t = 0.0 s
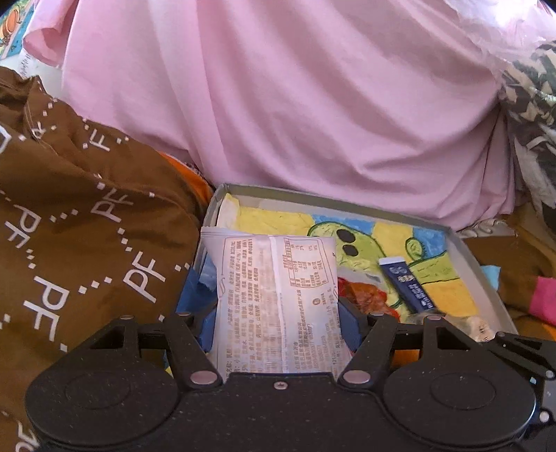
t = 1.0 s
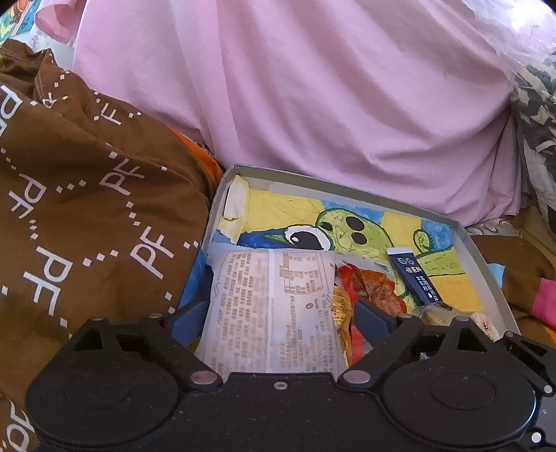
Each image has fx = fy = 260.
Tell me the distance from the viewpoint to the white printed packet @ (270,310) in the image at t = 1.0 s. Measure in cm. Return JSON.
{"estimate_cm": 14.6}
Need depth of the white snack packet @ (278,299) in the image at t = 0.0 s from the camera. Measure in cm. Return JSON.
{"estimate_cm": 13.6}
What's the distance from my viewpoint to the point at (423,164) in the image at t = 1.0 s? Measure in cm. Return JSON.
{"estimate_cm": 35.6}
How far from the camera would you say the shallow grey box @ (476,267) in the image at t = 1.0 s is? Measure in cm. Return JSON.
{"estimate_cm": 28.7}
